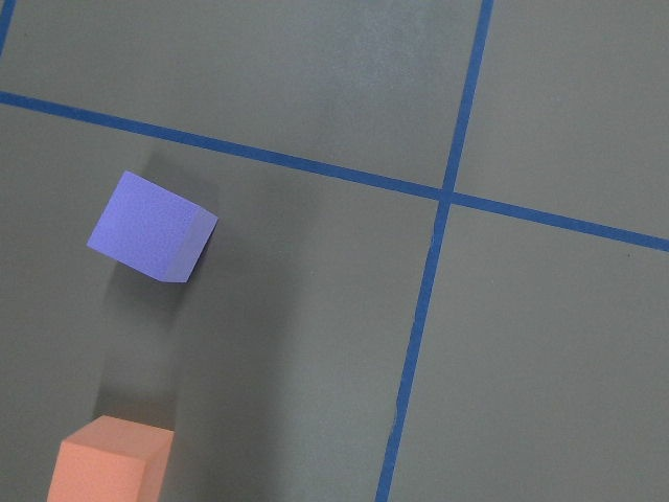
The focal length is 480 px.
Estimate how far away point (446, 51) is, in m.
0.423
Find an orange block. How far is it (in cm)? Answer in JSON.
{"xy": [110, 461], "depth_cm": 33.4}
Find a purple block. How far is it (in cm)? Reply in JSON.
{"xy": [151, 228], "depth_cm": 34.5}
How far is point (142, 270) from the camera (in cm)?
34.4
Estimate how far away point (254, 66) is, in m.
0.417
